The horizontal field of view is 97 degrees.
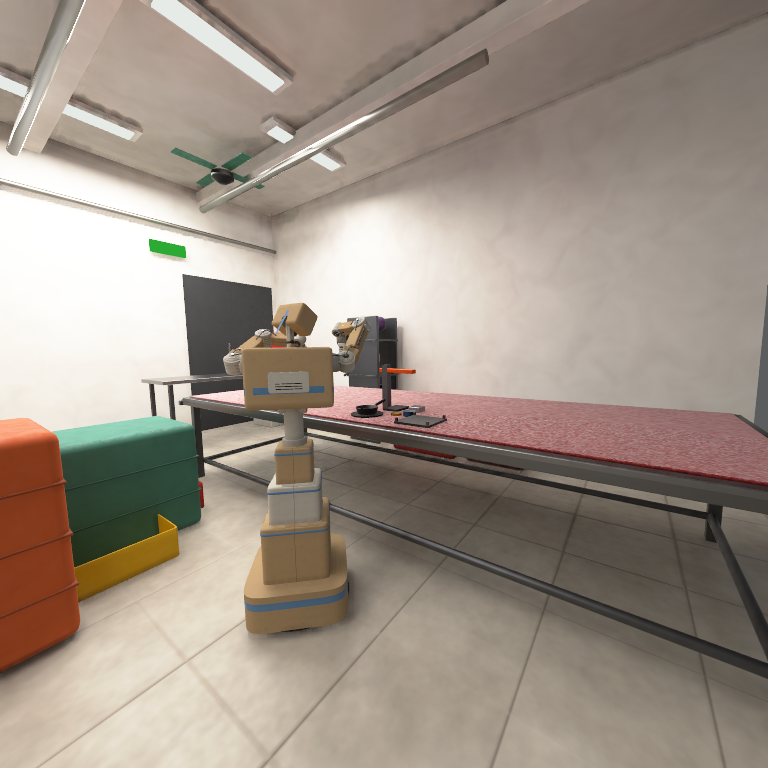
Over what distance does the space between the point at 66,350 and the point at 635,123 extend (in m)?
6.98

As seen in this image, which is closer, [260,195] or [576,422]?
[576,422]

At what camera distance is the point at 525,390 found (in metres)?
4.09

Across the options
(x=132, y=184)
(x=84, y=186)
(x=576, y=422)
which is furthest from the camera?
(x=132, y=184)

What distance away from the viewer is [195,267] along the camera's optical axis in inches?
218.72

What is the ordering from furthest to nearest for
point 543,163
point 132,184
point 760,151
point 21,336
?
point 132,184 → point 21,336 → point 543,163 → point 760,151

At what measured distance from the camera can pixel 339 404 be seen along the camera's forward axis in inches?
111.07

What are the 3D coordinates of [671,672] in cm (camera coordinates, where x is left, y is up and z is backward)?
(-118.0, -118.4, -137.3)

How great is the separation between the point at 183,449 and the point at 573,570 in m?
2.75

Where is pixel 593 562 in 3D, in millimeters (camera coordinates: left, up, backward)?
(-1301, -1109, -2077)

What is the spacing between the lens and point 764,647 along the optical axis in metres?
1.27

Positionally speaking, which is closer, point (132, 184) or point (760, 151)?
point (760, 151)

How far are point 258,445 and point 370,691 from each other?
3218 mm

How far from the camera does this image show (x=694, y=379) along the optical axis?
3175mm

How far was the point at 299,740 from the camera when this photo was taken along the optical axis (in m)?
1.16

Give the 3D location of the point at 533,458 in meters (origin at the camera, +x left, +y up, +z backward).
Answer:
(-0.661, -0.329, -1.478)

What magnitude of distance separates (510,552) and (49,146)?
6.68 m

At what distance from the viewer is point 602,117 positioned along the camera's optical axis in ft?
11.16

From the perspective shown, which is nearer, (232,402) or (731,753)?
(731,753)

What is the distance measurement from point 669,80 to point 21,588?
5815 mm

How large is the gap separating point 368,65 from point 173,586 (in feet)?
14.67

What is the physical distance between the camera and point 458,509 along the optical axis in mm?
2789

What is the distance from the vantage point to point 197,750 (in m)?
1.13
